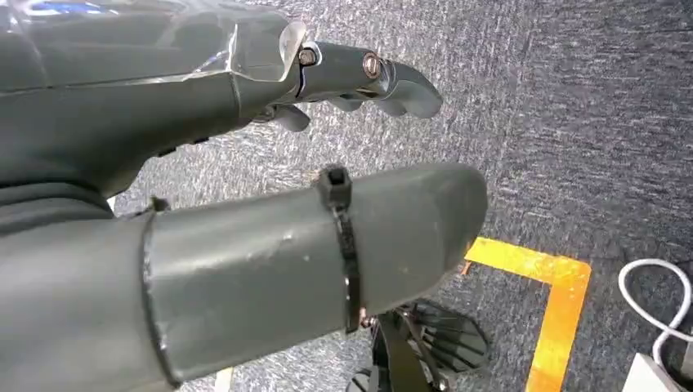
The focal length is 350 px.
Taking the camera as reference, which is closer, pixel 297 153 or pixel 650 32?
pixel 650 32

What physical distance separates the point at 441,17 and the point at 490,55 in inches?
4.83

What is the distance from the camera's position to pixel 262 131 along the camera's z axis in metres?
0.844

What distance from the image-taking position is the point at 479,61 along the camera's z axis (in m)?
0.614

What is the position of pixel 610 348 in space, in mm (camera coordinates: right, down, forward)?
(383, 223, 513)

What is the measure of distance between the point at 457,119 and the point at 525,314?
1.146ft

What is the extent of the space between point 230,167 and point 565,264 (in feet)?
2.472

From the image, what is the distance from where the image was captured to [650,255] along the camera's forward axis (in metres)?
0.495

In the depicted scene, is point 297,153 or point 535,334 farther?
point 297,153

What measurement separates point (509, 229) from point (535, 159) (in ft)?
0.398

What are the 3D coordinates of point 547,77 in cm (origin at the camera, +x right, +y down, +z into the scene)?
(31.7, -19.6, 56.3)

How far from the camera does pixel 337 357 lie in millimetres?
741

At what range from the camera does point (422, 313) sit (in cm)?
63.0

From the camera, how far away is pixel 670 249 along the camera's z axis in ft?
1.593

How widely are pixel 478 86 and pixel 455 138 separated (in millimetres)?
97

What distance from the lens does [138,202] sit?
106.4 centimetres

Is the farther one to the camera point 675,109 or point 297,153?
point 297,153

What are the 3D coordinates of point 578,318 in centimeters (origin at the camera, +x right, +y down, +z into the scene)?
(34.8, 18.5, 53.2)

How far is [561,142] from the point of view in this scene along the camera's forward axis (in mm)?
552

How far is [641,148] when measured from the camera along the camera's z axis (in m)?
0.504

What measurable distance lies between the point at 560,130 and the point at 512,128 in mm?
70
